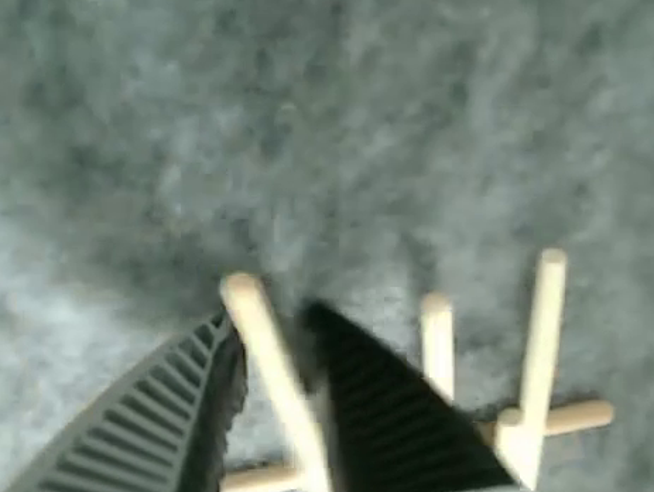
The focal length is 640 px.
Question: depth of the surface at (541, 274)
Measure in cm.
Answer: About 12.4 cm.

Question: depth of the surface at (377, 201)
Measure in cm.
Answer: About 11.0 cm.

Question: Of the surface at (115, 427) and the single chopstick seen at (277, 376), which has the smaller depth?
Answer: The surface at (115, 427).

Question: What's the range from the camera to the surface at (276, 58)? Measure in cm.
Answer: About 9.4 cm.

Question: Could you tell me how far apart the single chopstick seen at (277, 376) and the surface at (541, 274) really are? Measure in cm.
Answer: About 5.5 cm.

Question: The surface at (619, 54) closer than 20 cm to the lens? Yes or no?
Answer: Yes.

